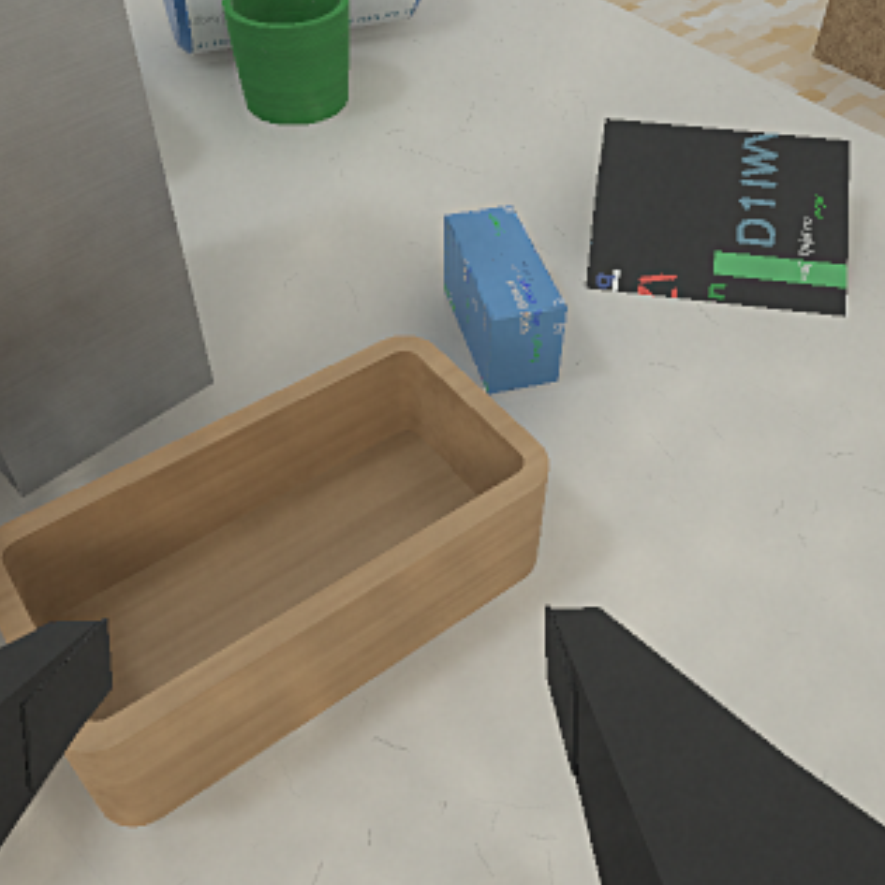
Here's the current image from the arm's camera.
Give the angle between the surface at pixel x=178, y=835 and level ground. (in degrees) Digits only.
0

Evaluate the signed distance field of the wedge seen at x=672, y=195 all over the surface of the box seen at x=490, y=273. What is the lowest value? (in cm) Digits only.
2.7

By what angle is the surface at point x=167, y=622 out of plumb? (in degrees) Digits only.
90

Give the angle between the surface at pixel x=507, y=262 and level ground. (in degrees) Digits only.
0

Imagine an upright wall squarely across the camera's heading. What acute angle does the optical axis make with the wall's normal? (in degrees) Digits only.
49

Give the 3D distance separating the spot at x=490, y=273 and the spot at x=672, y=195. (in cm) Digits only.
10.1

